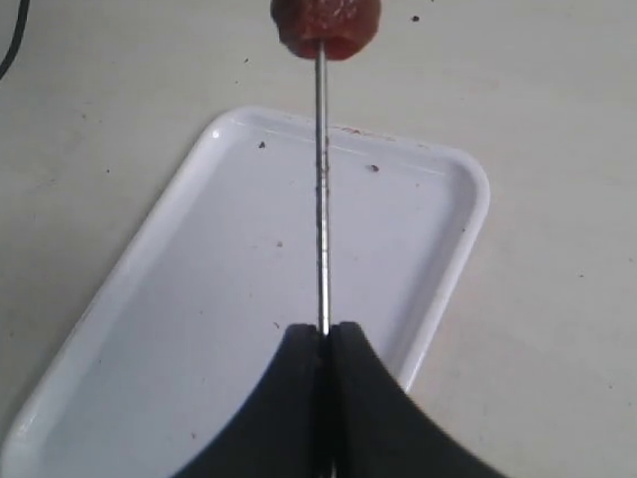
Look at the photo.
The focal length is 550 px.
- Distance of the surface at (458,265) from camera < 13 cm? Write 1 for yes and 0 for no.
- 0
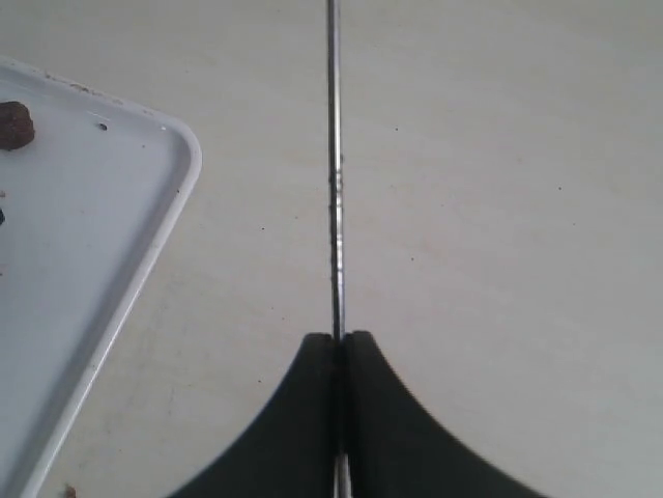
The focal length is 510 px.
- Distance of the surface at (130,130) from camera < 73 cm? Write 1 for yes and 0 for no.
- 1
